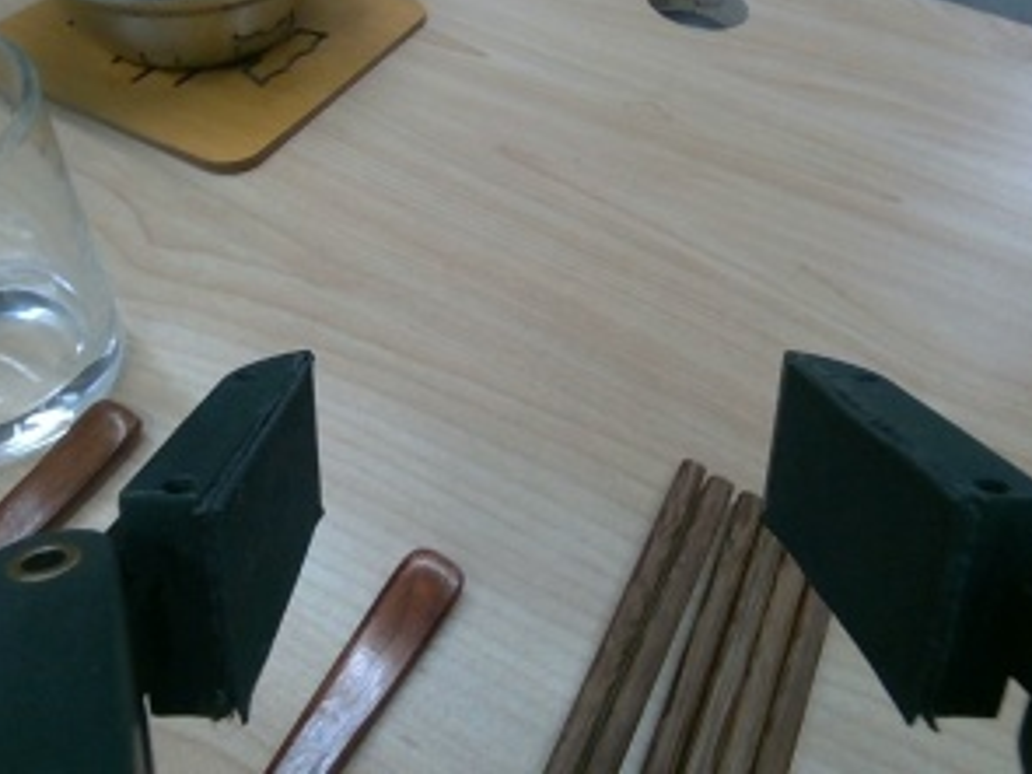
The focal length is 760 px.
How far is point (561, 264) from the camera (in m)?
0.25
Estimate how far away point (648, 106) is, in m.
0.31
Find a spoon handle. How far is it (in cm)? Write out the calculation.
Pixel: (372, 660)
Endpoints: (339, 653), (395, 690)
Apparent size = sqrt((395 - 339)^2 + (690 - 653)^2) = 67 px
True size ≈ 1.5 cm
Depth = focal length * true size / apparent size = 760 * 1.5 / 67 = 17.0 cm
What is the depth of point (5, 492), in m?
0.19
